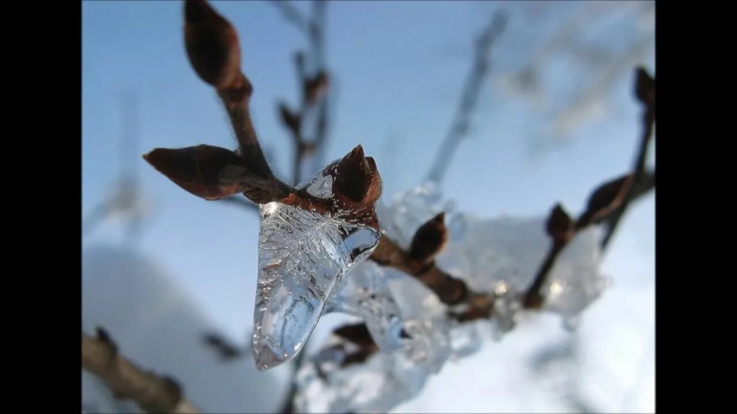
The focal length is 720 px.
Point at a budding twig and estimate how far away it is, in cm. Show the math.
Location: (644, 144)
Edge pixels: (606, 246), (653, 77)
Apparent size = sqrt((653 - 606)**2 + (246 - 77)**2) = 175 px
True size ~ 1.8 cm
Distance from the camera = focal length * true size / apparent size = 720 * 1.8 / 175 = 7.4 cm
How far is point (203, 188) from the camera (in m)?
0.038
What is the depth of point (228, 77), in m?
0.042
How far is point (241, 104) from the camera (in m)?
0.042
